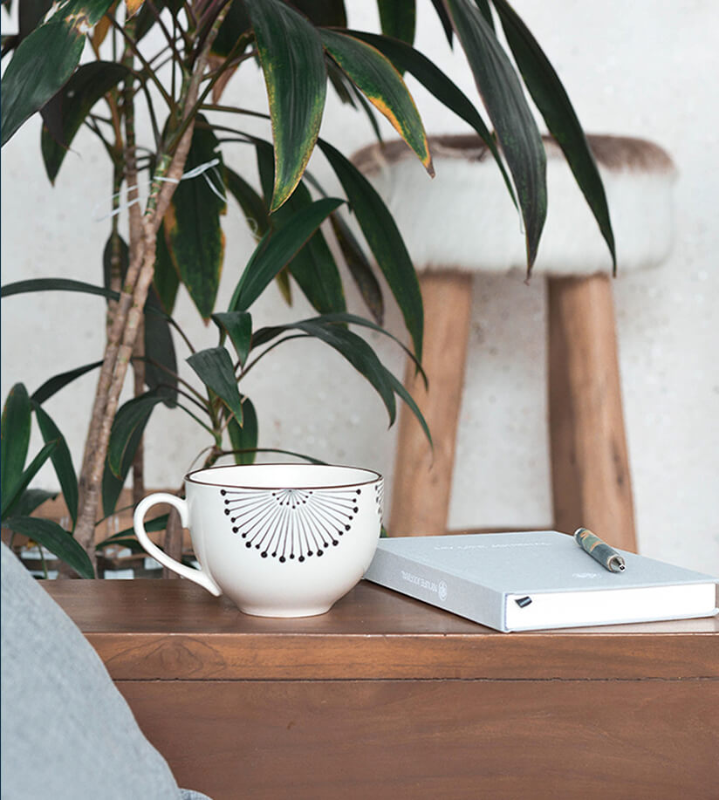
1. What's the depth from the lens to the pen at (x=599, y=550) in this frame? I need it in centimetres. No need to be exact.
83 cm
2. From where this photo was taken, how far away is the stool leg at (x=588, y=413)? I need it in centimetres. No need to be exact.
154 cm
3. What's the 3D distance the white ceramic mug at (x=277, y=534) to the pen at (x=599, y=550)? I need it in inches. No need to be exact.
8 in
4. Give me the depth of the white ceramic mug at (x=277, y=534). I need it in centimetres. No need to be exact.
79 cm
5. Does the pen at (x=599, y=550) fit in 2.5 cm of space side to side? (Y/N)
Y
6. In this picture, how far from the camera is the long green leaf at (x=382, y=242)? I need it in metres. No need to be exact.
1.11 m
